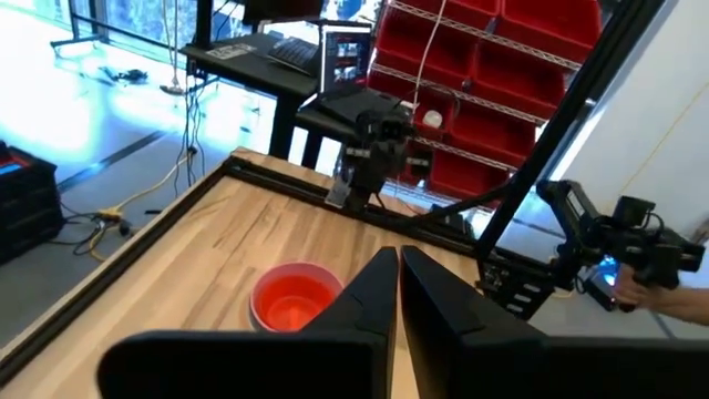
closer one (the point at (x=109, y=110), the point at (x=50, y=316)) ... point at (x=50, y=316)
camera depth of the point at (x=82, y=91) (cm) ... 254
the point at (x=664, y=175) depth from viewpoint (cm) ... 258
